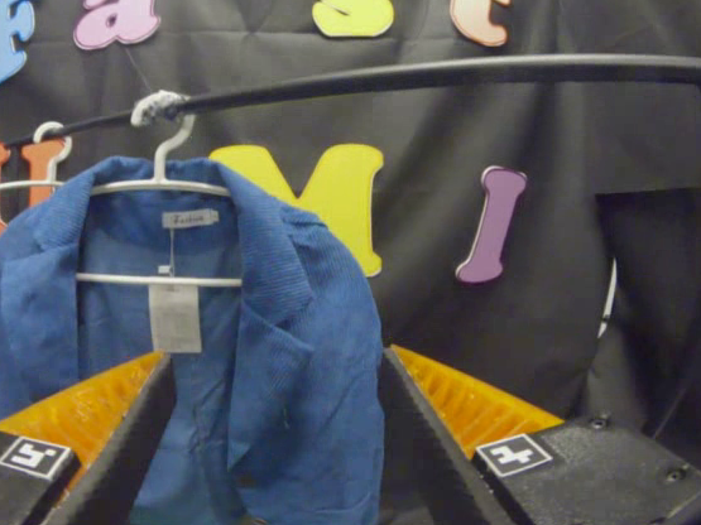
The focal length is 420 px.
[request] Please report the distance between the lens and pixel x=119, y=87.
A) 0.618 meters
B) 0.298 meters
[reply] A
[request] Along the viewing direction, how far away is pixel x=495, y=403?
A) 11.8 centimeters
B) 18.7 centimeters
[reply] A
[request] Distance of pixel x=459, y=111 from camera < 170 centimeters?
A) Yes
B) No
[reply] A
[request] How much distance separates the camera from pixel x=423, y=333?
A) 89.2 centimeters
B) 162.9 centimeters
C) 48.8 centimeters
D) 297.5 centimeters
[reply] A
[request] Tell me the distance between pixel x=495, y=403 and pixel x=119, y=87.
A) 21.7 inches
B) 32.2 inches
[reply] B
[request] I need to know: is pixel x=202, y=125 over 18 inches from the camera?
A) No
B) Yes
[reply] B
